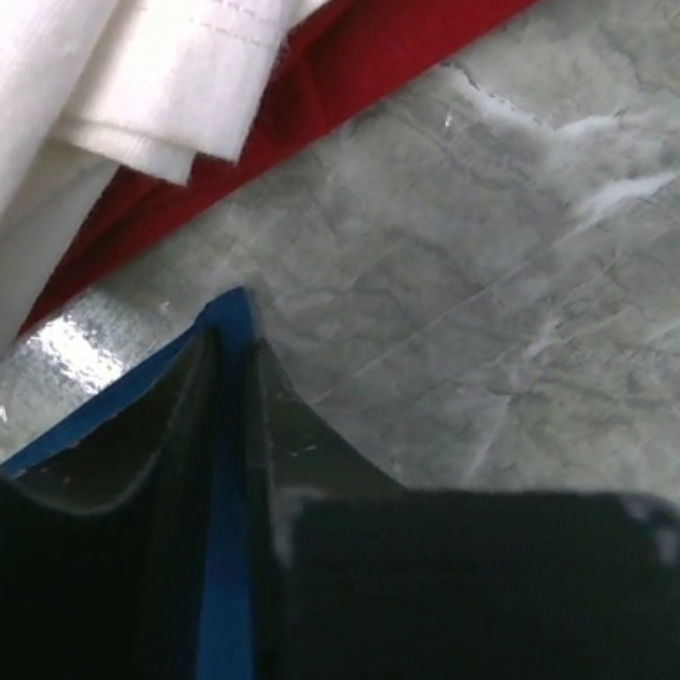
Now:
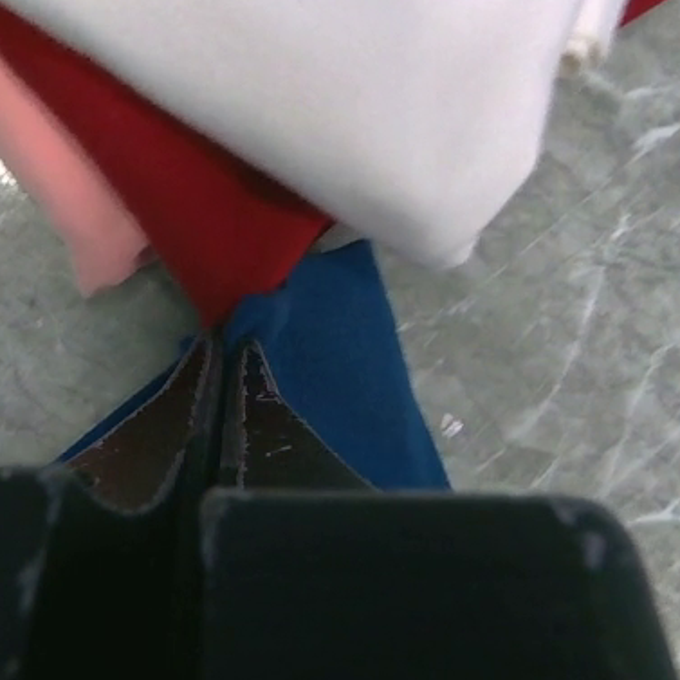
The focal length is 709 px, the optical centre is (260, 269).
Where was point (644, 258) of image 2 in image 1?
[590, 387]
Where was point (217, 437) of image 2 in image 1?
on the gripper
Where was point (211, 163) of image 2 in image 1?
out of view
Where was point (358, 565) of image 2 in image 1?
on the gripper
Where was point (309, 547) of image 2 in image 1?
on the gripper
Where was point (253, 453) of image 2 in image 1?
on the gripper
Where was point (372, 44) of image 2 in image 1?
out of view
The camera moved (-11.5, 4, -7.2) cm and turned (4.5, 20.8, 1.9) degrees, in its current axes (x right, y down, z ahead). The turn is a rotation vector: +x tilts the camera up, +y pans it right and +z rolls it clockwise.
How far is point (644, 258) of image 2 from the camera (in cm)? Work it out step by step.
In image 1: (590, 387)
Lens distortion: small
With the camera's turn undone = (590, 387) rotated by (-4.5, -20.8, -1.9) degrees = (318, 426)
Shift in x = 318 - 644 = -326 px
Pixels from centre = 318 - 260 = 58 px
Depth = (focal length * move right - pixels from centre * move ahead) / shift = (709 * (-11.5) - 58 * (-7.2)) / (-326) = (-8153.5 - (-417.6)) / (-326) = -7735.9 / (-326) = 23.7 cm
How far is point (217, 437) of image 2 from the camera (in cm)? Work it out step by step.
In image 1: it moves with the camera, so can't triangulate
Estimated depth: about 9.3 cm
